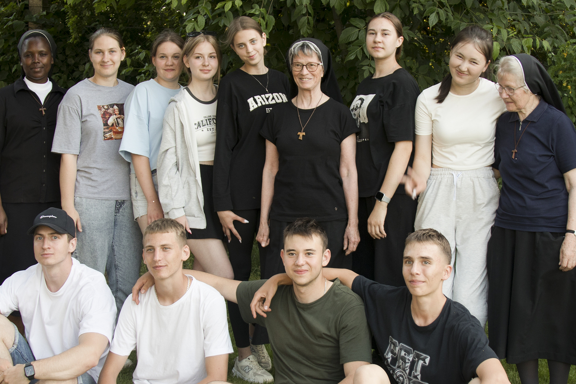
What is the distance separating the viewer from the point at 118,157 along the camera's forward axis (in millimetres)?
4541

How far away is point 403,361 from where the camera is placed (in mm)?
3205

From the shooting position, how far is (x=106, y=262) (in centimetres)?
459

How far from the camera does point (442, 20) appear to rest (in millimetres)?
5021

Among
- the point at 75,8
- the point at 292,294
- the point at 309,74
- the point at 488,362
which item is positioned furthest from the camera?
the point at 75,8

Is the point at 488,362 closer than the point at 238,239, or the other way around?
the point at 488,362

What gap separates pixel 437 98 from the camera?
3994mm

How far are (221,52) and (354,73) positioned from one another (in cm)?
118

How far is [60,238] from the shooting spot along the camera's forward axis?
3785mm

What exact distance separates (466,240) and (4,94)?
9.33ft

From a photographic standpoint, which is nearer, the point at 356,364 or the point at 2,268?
the point at 356,364

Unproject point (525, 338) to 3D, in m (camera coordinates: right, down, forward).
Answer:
(1.20, 0.74, 3.74)

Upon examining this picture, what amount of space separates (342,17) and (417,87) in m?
1.70

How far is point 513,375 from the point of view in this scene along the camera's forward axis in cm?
453

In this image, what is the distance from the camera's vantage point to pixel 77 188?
14.8 ft

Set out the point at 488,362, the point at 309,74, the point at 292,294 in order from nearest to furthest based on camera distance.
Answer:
the point at 488,362, the point at 292,294, the point at 309,74

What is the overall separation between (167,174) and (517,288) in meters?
1.97

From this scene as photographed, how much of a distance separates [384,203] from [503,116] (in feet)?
2.54

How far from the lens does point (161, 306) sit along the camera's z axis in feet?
11.8

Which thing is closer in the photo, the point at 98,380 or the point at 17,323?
the point at 98,380

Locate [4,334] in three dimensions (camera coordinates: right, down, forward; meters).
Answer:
(-1.34, 0.68, 3.73)

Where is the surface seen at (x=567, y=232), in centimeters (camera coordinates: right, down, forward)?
(137, 20, 362)

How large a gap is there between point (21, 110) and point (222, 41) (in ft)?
4.09
